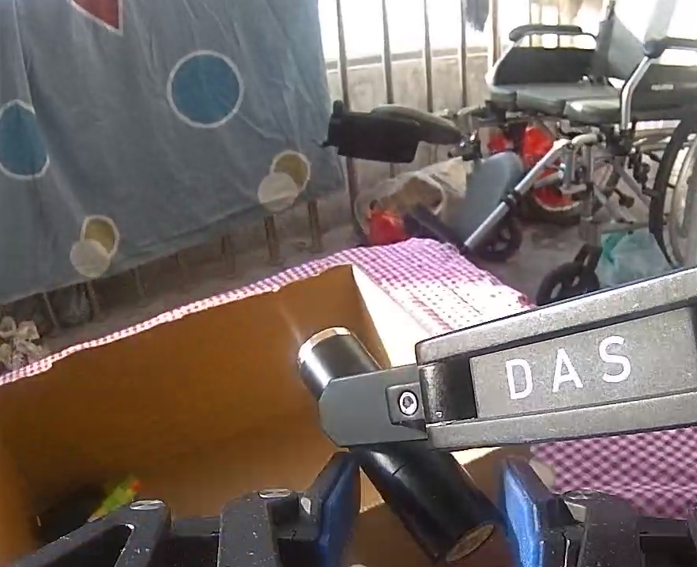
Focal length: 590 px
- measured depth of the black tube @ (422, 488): 133 mm
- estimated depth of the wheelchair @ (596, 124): 1169 mm
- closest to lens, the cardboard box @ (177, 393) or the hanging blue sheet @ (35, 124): The cardboard box
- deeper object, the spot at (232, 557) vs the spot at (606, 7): The spot at (606, 7)
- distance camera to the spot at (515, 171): 1155 mm
